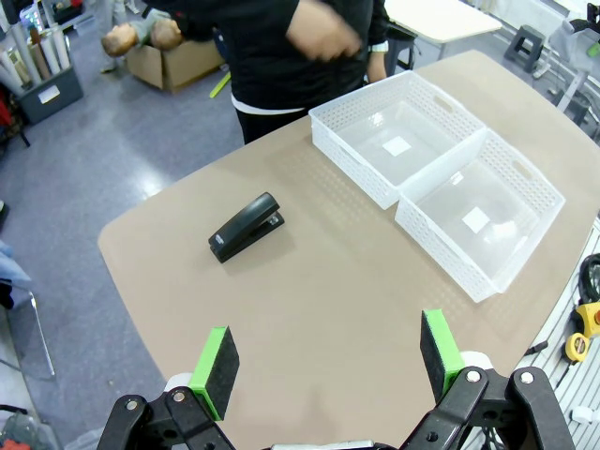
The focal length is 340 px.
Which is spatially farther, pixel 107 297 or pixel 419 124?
pixel 107 297

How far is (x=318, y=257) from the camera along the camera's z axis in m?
0.508

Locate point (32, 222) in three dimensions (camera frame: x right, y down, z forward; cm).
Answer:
(-156.4, -4.5, 153.6)

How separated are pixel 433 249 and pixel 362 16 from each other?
1.669 feet

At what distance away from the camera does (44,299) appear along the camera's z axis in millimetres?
1315

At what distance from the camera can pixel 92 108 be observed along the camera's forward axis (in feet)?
6.791

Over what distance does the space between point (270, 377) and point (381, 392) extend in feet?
0.483

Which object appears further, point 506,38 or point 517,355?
point 506,38

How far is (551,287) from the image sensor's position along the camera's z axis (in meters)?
0.492

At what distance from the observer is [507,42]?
116.57 inches

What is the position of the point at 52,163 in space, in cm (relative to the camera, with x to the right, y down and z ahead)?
(-163.5, -43.8, 177.7)

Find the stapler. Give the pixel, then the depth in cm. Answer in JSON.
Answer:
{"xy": [246, 228], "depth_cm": 47.5}

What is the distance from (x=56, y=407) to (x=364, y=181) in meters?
1.532

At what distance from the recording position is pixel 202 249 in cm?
50.5

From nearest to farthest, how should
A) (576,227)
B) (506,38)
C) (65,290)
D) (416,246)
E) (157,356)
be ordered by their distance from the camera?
(157,356)
(416,246)
(576,227)
(65,290)
(506,38)

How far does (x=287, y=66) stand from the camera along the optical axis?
2.137 ft

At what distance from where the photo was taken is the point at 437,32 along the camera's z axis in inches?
38.00

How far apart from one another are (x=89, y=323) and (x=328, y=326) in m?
1.323
